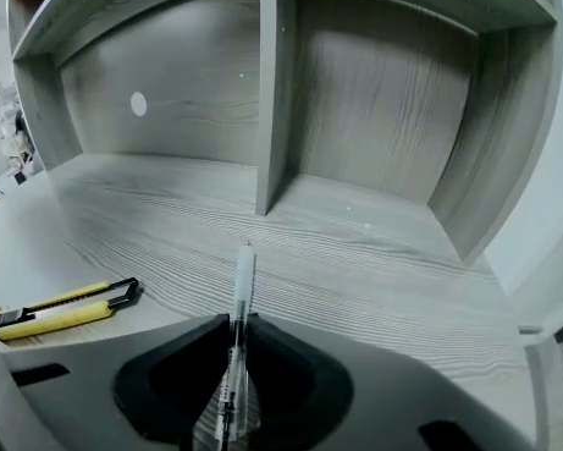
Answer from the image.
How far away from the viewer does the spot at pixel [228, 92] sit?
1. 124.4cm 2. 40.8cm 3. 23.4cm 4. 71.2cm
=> 3
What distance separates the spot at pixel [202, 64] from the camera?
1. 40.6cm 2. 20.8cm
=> 2
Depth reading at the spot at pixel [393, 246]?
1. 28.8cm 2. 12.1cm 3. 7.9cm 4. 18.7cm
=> 4
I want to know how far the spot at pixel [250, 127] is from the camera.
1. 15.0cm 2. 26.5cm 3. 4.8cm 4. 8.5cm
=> 2
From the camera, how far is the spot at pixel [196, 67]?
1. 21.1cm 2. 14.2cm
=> 1
